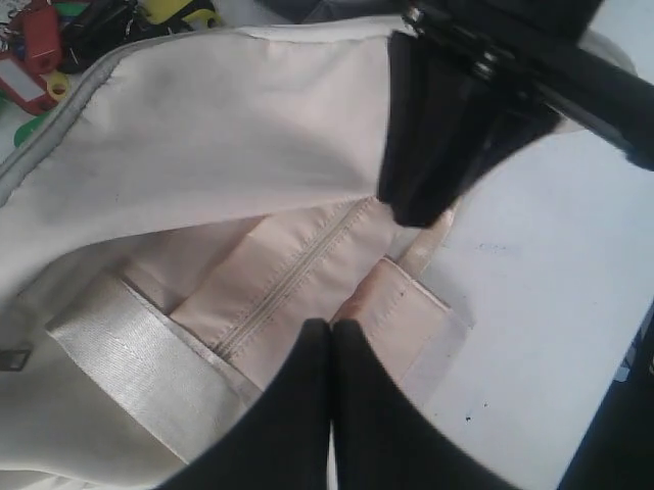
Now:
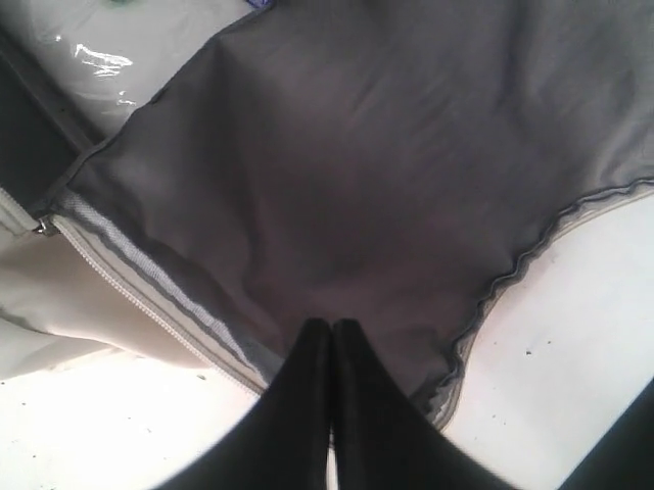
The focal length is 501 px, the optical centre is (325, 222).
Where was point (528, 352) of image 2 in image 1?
[468, 418]
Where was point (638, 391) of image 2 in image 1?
[577, 440]
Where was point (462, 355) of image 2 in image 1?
hidden
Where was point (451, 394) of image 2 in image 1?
hidden
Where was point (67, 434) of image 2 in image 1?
out of view
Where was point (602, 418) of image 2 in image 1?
[549, 473]
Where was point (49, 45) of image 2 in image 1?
out of view
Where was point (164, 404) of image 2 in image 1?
out of view
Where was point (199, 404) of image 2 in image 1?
out of view
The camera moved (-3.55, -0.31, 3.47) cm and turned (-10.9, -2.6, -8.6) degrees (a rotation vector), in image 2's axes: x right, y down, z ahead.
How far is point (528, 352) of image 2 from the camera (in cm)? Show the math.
Match in image 1: (468, 418)
Lens distortion: small
With the camera's turn undone = (468, 418) rotated by (10.9, 2.6, 8.6) degrees = (461, 336)
Disparity in x = 461 − 528 = -67 px
Pixels from centre = 461 − 325 = 136 px
Depth = (focal length × move right − pixels from centre × move ahead) / disparity = (501 × (-3.55) − 136 × 3.47) / (-67) = (-1778.55 − 471.92) / (-67) = -2250.47 / (-67) = 33.6 cm
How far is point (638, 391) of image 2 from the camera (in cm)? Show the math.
Match in image 1: (577, 440)
Lens distortion: small
With the camera's turn undone = (577, 440) rotated by (10.9, 2.6, 8.6) degrees = (561, 372)
Disparity in x = 561 − 638 = -77 px
Pixels from centre = 561 − 325 = 236 px
Depth = (focal length × move right − pixels from centre × move ahead) / disparity = (501 × (-3.55) − 236 × 3.47) / (-77) = (-1778.55 − 818.92) / (-77) = -2597.47 / (-77) = 33.7 cm
